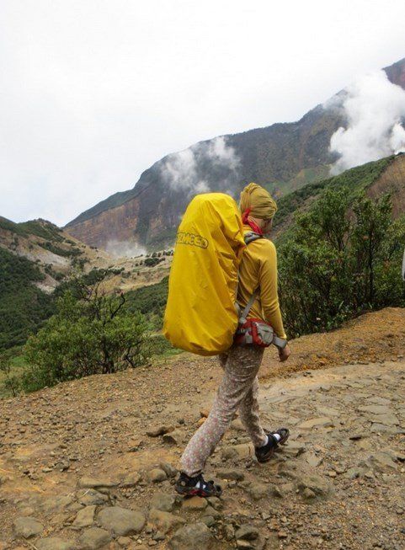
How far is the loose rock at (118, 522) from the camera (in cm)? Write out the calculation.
Edges: (97, 515), (143, 527)
Physical size ≈ 35.5 cm
Size in the image = sqrt((143 - 97)^2 + (527 - 515)^2) = 48 px
Focal length ≈ 420 px
Distance from the camera = focal length * physical size / size in the image = 420 * 35.5 / 48 = 310.6 cm
